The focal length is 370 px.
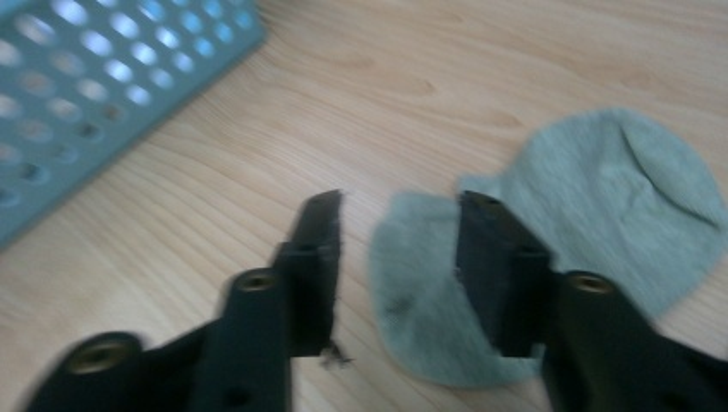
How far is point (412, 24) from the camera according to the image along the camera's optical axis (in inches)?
9.35

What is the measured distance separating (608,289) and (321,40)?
0.22 metres

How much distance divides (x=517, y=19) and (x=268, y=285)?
0.777ft

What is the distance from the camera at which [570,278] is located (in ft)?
0.23

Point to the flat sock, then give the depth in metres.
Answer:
(601, 213), 0.142 metres

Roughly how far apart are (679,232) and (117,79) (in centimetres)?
25.4

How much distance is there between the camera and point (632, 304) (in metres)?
0.06

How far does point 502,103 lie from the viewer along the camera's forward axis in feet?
0.64

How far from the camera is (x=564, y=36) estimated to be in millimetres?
218

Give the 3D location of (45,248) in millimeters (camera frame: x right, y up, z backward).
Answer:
(-152, -20, -177)

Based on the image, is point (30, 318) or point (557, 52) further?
point (557, 52)

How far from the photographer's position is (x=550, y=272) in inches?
2.86

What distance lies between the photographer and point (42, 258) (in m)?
0.17

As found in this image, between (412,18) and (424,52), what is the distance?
0.04m

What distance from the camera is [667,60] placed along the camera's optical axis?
200 mm

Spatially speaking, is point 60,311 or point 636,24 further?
point 636,24

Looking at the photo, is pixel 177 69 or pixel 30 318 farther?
pixel 177 69

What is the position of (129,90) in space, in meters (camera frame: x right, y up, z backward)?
(-0.118, 0.058, -0.187)
